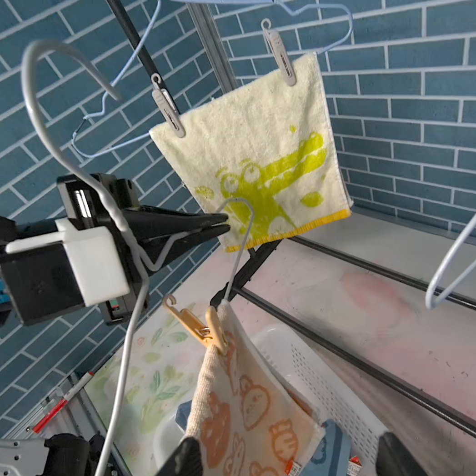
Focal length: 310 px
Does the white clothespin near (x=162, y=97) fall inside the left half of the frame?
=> Yes
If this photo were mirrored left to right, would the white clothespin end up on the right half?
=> Yes
